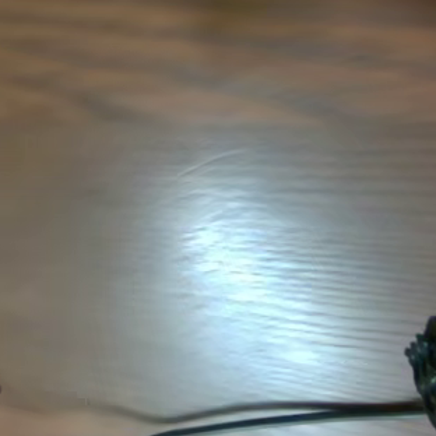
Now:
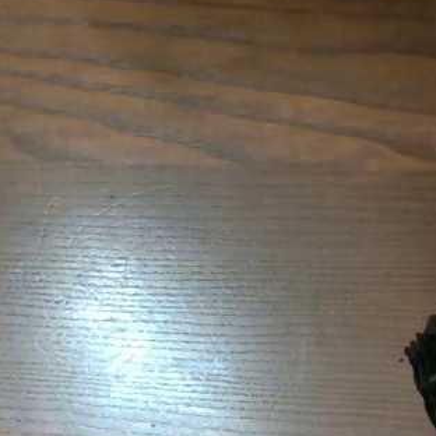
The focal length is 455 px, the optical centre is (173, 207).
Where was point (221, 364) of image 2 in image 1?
[315, 356]
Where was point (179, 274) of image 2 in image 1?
[267, 254]
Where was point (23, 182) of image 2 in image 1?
[92, 146]
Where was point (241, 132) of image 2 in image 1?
[349, 81]
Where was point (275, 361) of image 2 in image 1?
[384, 361]
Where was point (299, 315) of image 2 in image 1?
[419, 312]
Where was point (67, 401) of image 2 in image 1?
[148, 371]
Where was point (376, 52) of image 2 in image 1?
out of view
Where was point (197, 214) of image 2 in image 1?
[289, 185]
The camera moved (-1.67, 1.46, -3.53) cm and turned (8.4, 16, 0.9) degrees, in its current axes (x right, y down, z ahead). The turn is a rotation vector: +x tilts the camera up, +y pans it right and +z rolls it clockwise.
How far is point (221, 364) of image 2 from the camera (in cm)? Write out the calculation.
Match in image 1: (315, 356)
Lens distortion: small
Corrected for the turn = (315, 356) rotated by (-8.4, -16, -0.9) degrees = (191, 424)
Shift in y = 424 - 364 = 60 px
Pixels from centre = 424 - 207 = 217 px
Depth = (focal length × move down - pixels from centre × move ahead) / shift = (455 × 1.46 - 217 × (-3.53)) / 60 = (664.3 - (-766.01)) / 60 = 1430.31 / 60 = 23.8 cm
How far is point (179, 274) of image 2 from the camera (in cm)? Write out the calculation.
Match in image 1: (267, 254)
Lens distortion: small
Corrected for the turn = (267, 254) rotated by (-8.4, -16, -0.9) degrees = (140, 321)
Shift in y = 321 - 274 = 47 px
Pixels from centre = 321 - 207 = 114 px
Depth = (focal length × move down - pixels from centre × move ahead) / shift = (455 × 1.46 - 114 × (-3.53)) / 47 = (664.3 - (-402.42)) / 47 = 1066.72 / 47 = 22.7 cm
